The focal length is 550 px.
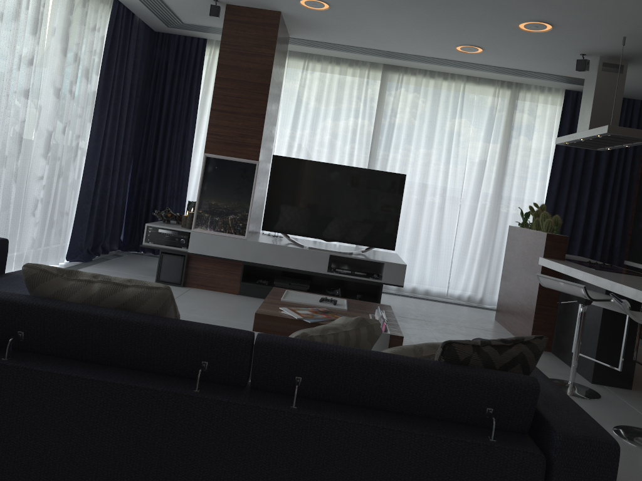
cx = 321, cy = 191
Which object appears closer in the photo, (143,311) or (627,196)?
(143,311)

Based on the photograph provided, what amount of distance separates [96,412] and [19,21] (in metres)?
3.31

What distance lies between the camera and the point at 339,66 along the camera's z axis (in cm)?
644

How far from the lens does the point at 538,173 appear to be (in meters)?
6.30

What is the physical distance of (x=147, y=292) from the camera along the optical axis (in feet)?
5.41

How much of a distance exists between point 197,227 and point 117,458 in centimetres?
344

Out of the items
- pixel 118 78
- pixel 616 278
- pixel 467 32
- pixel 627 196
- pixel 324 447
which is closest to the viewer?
pixel 324 447

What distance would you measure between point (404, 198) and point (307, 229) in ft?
5.64

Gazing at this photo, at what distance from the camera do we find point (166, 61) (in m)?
6.39

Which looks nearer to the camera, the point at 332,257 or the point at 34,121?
the point at 34,121

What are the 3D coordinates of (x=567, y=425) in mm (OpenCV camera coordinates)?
(688, 657, 1549)

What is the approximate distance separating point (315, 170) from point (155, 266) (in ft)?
6.64

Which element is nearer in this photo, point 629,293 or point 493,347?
point 493,347

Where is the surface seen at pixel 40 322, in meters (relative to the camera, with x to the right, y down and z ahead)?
(-0.82, 0.38, 1.61)

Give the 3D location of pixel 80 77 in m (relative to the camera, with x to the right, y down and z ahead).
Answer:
(-2.15, -1.02, 4.95)

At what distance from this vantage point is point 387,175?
5028mm

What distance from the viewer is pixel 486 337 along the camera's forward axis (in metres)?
4.74

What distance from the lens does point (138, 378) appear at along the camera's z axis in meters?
1.57

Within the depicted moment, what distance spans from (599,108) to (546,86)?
1.44 m

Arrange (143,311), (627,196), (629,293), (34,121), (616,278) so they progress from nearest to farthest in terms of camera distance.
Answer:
(143,311)
(629,293)
(616,278)
(34,121)
(627,196)

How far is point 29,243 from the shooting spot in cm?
453

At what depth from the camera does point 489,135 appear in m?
6.25

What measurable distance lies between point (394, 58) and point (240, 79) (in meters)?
1.87
